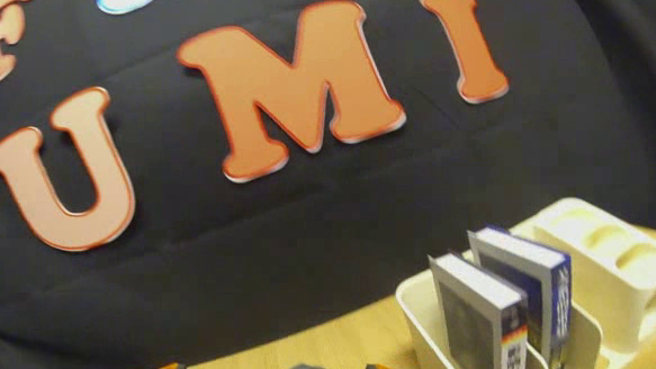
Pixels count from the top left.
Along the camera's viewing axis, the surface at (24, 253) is 40.0 cm out.
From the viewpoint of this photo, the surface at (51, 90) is 39.2 cm away.
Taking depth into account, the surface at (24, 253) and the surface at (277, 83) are 48.8 cm apart.
